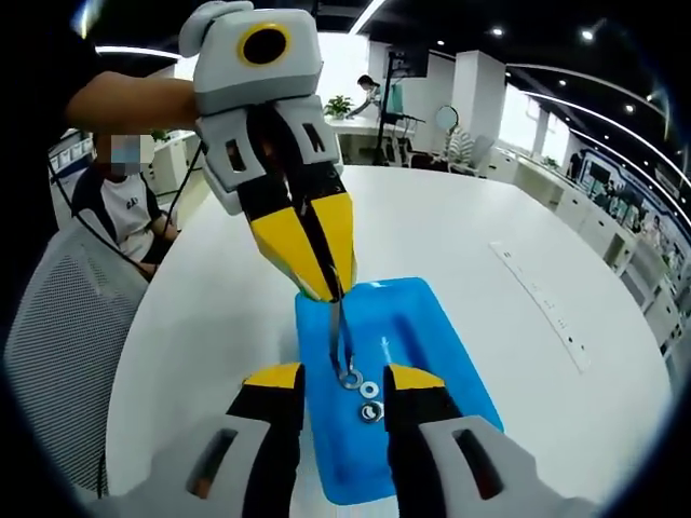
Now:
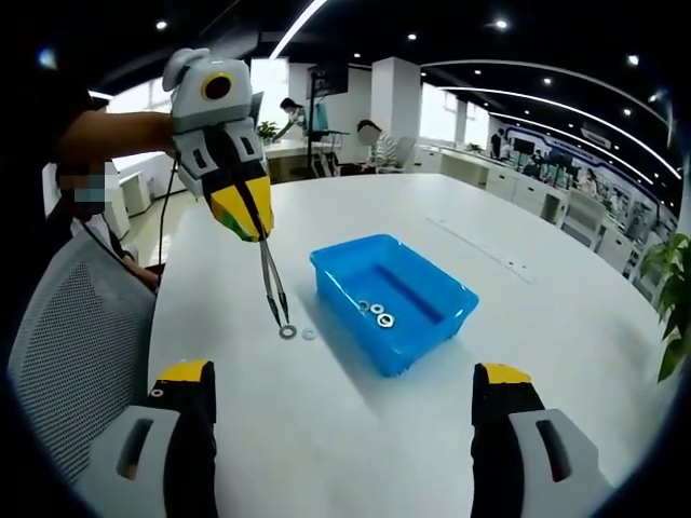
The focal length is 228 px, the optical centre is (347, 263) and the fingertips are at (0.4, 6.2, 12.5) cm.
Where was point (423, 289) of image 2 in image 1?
[439, 366]
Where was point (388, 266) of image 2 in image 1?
[411, 319]
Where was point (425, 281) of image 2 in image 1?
[444, 356]
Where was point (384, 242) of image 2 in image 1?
[417, 287]
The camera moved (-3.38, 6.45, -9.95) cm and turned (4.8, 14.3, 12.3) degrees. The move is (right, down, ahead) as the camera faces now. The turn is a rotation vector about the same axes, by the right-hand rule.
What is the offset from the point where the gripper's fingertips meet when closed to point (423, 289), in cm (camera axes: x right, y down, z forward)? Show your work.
Match in image 1: (439, 366)
Lens distortion: too large to triangulate
Estimated depth ≈ 27.5 cm
Right of the camera ≈ 9.6 cm
Down from the camera ≈ 3.3 cm
From the fingertips = (right, down, depth) - fingertips = (9.6, 3.3, 27.5) - (0.4, 6.2, 12.5) = (9.2, -2.9, 15.0) cm
Between the fingers? no
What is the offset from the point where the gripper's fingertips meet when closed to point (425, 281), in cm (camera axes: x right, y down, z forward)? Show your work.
Match in image 1: (444, 356)
Lens distortion: too large to triangulate
Estimated depth ≈ 27.0 cm
Right of the camera ≈ 9.7 cm
Down from the camera ≈ 2.2 cm
From the fingertips = (right, down, depth) - fingertips = (9.7, 2.2, 27.0) - (0.4, 6.2, 12.5) = (9.3, -4.0, 14.5) cm
Between the fingers? no
